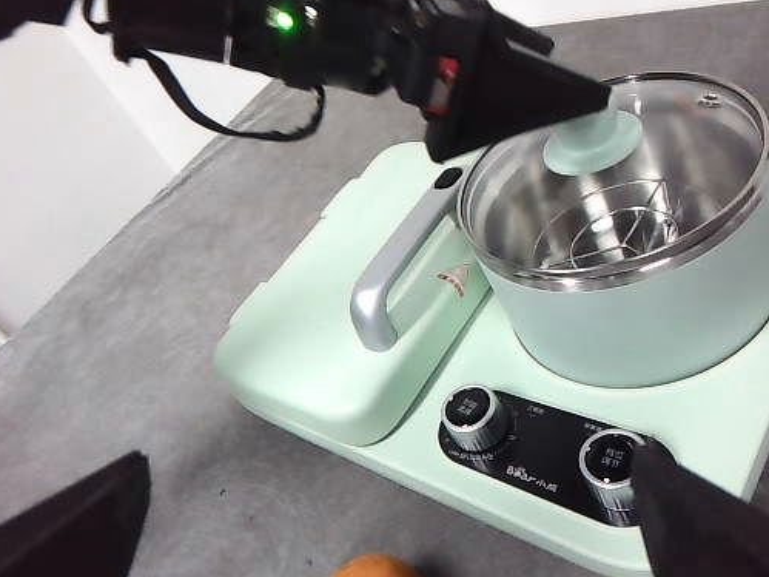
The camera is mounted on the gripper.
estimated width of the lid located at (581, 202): 8.2 centimetres
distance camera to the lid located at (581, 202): 37.3 centimetres
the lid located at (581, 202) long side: 15.1 centimetres
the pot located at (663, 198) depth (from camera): 36.1 centimetres
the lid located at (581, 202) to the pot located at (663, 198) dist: 4.1 centimetres
